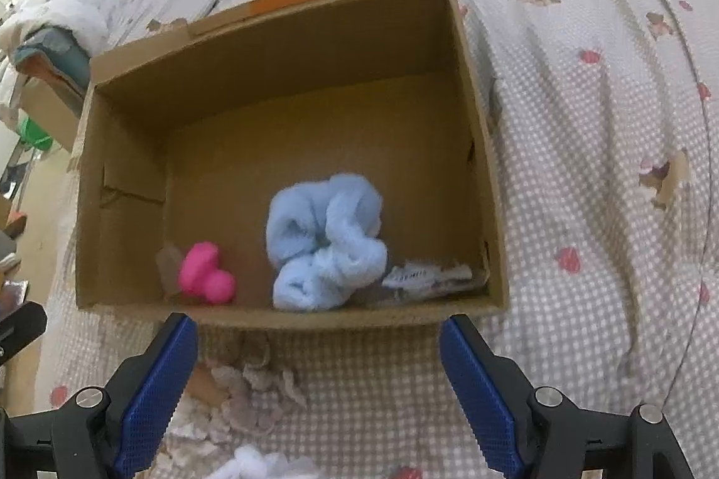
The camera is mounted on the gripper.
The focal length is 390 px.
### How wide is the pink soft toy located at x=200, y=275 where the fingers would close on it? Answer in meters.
I'd say 0.045 m.

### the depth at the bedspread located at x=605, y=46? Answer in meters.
Depth: 0.274 m.

